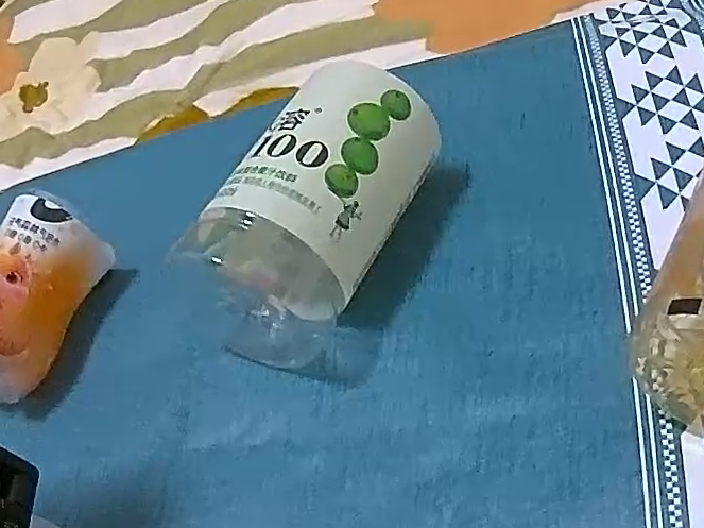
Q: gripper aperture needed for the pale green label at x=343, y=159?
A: About 0.059 m.
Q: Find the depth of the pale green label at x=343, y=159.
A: Its depth is about 0.274 m.
